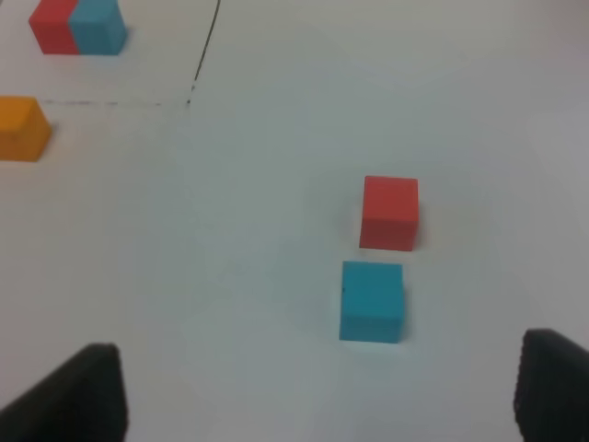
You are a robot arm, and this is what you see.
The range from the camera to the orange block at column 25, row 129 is eighteen inches.
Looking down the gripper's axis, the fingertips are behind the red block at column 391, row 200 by eleven inches.
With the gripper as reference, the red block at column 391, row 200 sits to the right.
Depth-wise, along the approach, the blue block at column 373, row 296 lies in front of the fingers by eight inches.
